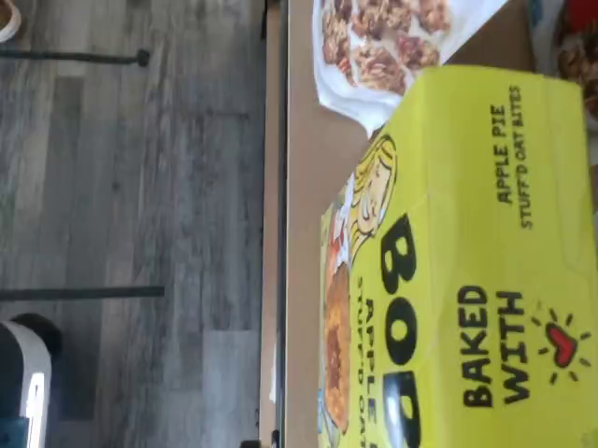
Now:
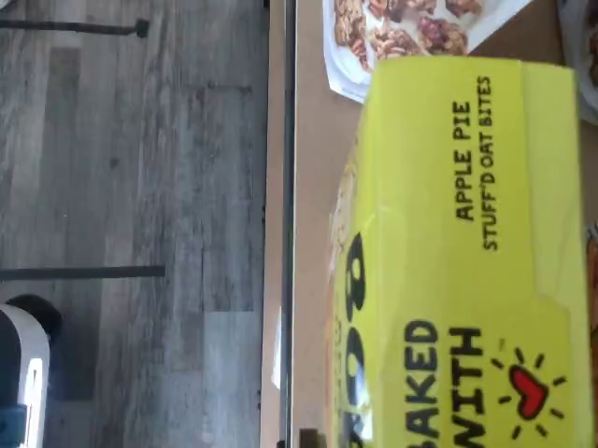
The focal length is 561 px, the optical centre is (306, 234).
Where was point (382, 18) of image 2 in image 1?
[364, 37]
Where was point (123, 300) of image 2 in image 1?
[123, 320]
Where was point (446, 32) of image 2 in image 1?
[420, 48]
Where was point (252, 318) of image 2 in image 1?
[251, 337]
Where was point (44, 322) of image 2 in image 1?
[46, 340]
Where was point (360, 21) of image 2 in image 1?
[345, 41]
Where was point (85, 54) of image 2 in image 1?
[88, 83]
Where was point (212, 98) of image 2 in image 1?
[211, 123]
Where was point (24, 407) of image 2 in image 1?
[26, 420]
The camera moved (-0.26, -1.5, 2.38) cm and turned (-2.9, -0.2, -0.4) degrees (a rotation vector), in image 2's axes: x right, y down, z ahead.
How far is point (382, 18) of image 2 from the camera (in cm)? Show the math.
In image 1: (364, 37)
Lens distortion: small
Without the rotation = (364, 37) rotated by (2.9, 0.2, 0.4) degrees = (369, 5)
Disparity in x = 369 - 382 = -13 px
Pixels from centre = 369 - 306 = 63 px
Depth = (focal length * move right - pixels from centre * move ahead) / disparity = (561 * (-0.26) - 63 * 2.38) / (-13) = (-145.86 - 149.94) / (-13) = -295.8 / (-13) = 22.8 cm
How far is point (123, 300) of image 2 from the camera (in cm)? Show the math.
In image 1: (123, 320)
Lens distortion: small
Without the rotation = (123, 320) rotated by (2.9, 0.2, 0.4) degrees = (126, 290)
Disparity in y = 290 - 300 = -10 px
Pixels from centre = 290 - 234 = 56 px
Depth = (focal length * move down - pixels from centre * move ahead) / disparity = (561 * (-1.5) - 56 * 2.38) / (-10) = (-841.5 - 133.28) / (-10) = -974.78 / (-10) = 97.5 cm
